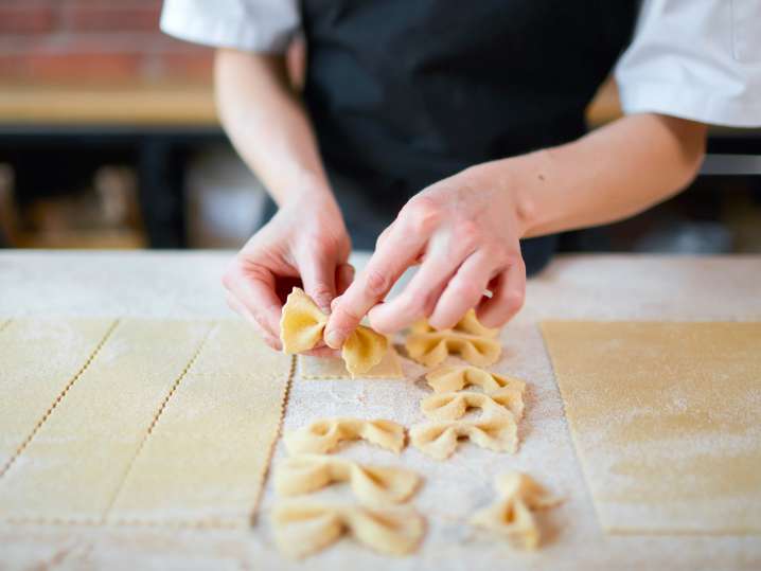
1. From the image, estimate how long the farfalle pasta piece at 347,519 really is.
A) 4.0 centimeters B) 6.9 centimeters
B
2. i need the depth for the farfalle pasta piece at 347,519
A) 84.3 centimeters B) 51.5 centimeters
B
